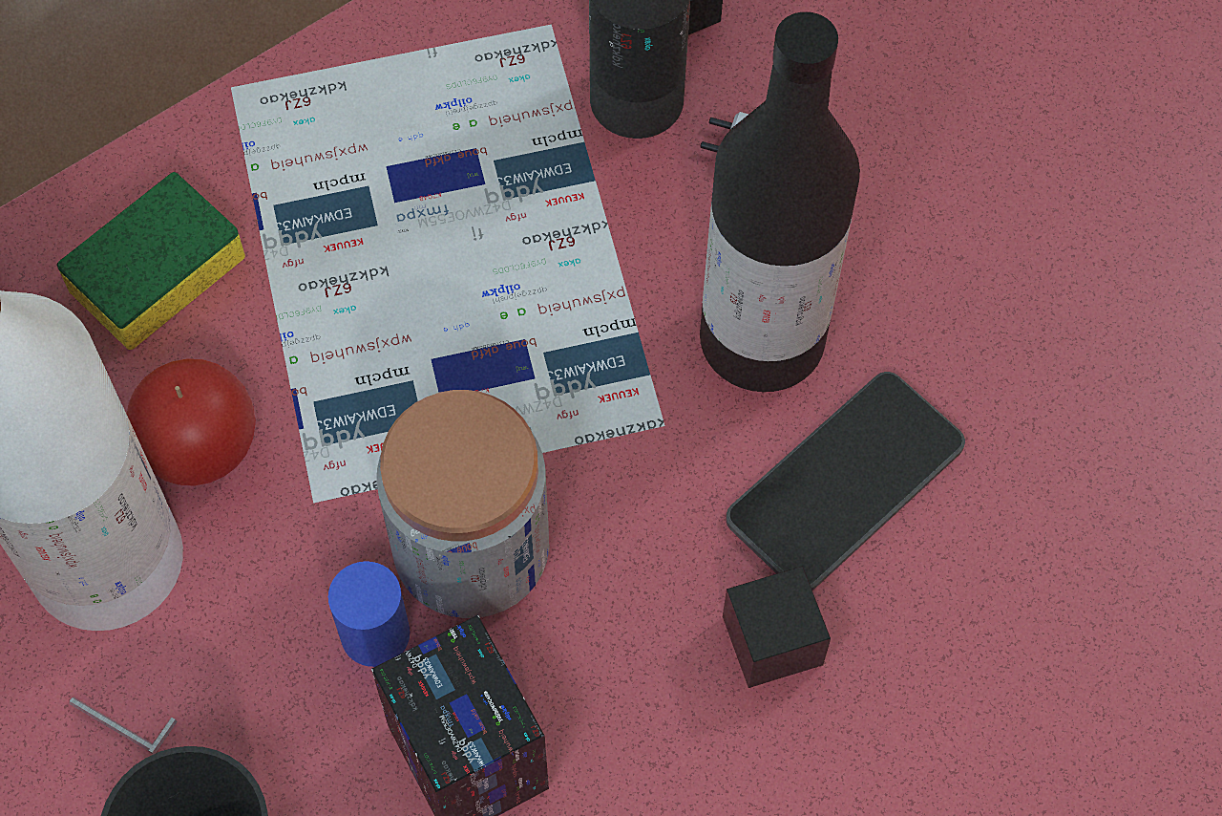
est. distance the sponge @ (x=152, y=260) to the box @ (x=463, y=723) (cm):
37.0
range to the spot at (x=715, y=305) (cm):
119.8
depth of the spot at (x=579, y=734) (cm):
116.4
